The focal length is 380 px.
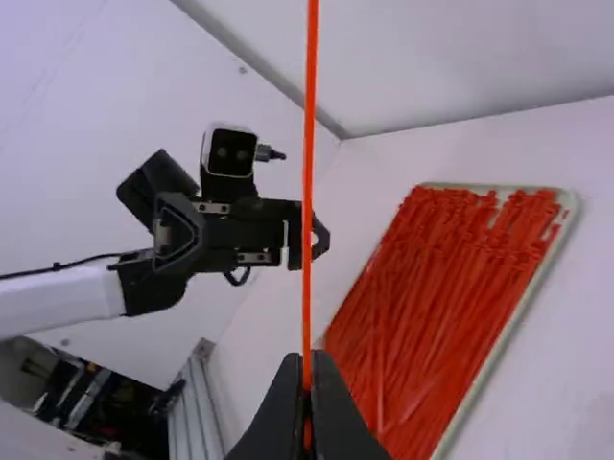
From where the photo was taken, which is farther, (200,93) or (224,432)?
(200,93)

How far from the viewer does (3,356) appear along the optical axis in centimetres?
154.4

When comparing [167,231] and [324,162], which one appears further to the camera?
[324,162]

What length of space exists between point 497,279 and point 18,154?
34.38 inches

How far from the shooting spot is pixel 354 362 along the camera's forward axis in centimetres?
49.0

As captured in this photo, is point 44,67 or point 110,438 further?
point 110,438

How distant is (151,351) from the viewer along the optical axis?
0.883 meters

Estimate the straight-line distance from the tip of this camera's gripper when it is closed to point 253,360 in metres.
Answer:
0.671

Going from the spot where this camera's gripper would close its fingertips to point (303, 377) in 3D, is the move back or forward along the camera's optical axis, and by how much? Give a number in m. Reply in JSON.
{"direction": "back", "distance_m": 0.017}

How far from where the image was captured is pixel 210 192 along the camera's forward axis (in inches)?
13.62

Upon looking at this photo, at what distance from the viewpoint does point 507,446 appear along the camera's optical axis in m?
0.306

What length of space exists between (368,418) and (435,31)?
50.1 centimetres

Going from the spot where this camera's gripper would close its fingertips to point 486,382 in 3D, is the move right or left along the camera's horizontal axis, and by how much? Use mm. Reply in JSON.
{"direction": "right", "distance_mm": 165}

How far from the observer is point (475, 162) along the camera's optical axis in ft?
1.726

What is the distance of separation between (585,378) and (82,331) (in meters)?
0.896

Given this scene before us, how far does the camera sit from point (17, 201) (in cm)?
75.0

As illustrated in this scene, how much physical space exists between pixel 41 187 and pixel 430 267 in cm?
76.8

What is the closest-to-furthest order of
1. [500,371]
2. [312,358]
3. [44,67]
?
[312,358]
[500,371]
[44,67]

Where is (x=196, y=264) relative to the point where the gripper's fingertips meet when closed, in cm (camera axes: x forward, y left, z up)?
(22.9, 9.7, 0.9)

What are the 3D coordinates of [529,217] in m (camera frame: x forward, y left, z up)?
(0.394, -0.233, 0.018)

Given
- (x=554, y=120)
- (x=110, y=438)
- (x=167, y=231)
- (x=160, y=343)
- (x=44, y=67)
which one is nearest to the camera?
(x=167, y=231)

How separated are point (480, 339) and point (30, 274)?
44.9cm

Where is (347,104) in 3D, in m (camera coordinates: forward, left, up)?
(0.849, -0.089, 0.293)

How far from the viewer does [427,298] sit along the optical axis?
1.462 feet

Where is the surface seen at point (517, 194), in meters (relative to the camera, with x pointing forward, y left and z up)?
(0.421, -0.236, 0.046)

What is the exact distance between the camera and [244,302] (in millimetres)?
922

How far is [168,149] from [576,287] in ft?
2.574
